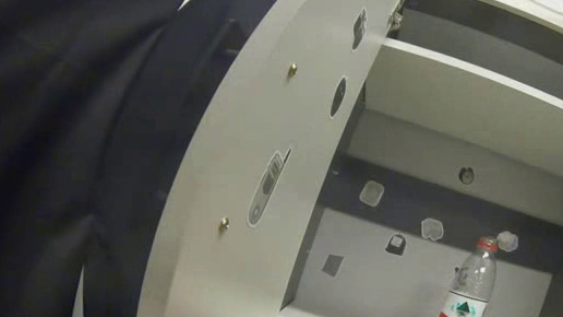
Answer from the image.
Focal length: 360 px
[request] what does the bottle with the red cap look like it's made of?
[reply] clear plastic
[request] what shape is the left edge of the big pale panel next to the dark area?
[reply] it's a long, smooth curve.
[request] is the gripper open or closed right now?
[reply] can't tell, no gripper in view
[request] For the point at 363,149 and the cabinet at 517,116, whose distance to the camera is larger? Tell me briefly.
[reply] Probably the point at 363,149.
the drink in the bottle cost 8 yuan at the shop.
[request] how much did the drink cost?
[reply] it cost 8 yuan.
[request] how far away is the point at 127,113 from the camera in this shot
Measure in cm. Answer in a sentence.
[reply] The depth is 86.1 cm.
